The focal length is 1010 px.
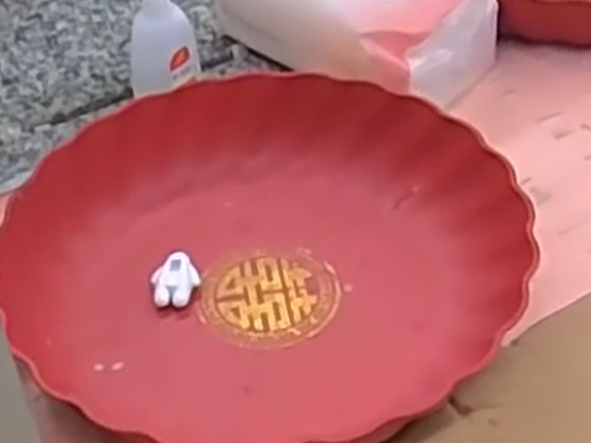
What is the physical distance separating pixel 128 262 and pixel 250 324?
0.256ft

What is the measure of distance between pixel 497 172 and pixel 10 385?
0.268m

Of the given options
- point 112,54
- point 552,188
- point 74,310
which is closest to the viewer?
point 74,310

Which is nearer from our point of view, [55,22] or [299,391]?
[299,391]

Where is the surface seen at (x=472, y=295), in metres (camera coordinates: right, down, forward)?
(0.083, 0.035, 0.473)

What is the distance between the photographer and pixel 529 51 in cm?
63.0

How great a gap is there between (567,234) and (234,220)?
17.4 cm

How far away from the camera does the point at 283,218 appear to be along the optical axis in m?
0.544

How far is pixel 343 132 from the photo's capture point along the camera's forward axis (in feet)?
1.841

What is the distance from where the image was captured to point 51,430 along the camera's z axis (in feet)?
1.433

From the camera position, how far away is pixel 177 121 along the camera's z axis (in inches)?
21.75

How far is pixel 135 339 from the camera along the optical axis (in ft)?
1.576

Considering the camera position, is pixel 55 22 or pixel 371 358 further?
pixel 55 22

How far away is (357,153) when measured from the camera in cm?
56.2

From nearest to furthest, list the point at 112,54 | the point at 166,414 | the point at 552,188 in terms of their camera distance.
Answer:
the point at 166,414 → the point at 552,188 → the point at 112,54

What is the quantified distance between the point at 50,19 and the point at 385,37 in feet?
0.884

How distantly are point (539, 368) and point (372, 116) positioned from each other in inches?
6.70

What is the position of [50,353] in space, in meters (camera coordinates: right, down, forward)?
(-0.111, 0.060, 0.452)

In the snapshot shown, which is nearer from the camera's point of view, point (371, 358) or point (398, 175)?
point (371, 358)

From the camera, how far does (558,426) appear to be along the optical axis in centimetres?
43.1

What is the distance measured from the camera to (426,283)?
488 mm

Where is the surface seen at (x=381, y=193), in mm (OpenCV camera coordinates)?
(46, -15, 548)
